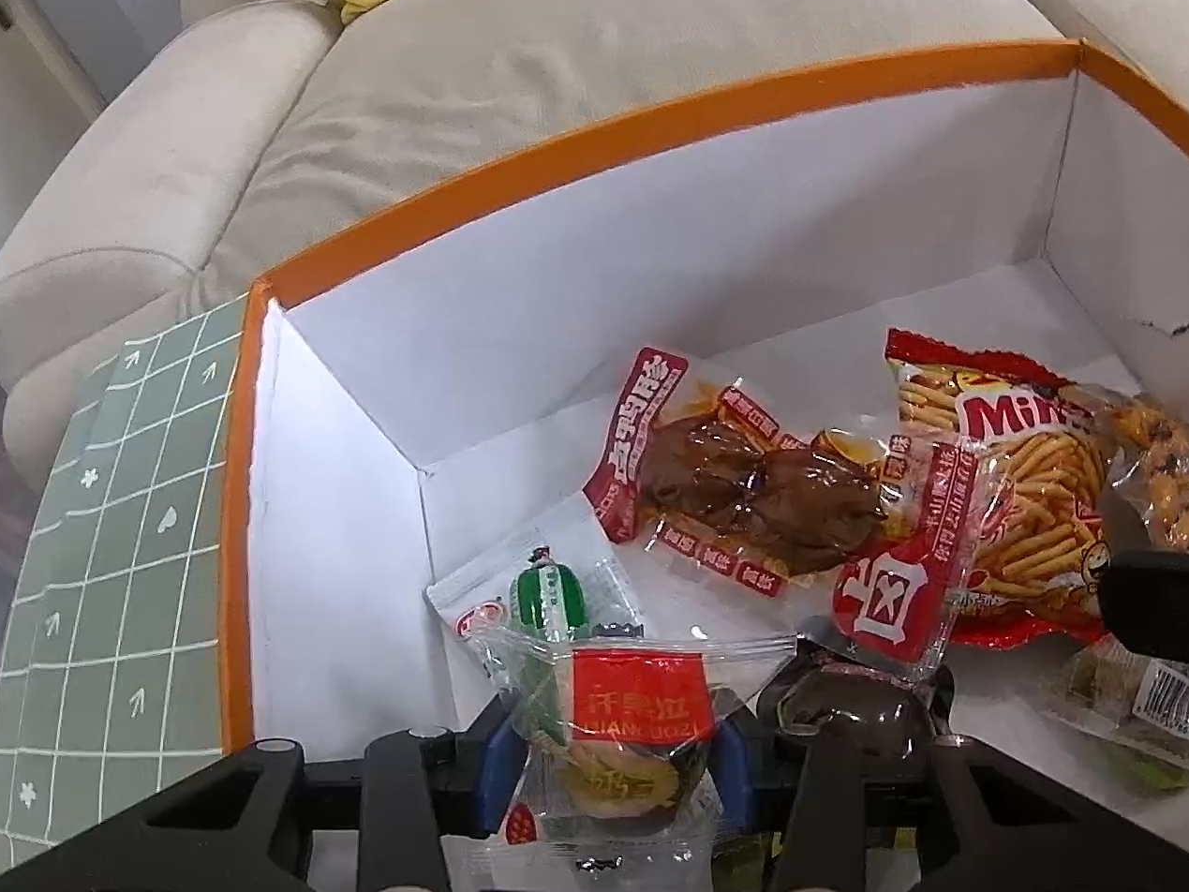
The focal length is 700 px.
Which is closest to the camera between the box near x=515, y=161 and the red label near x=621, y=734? The red label.
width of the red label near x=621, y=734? Around 26 mm.
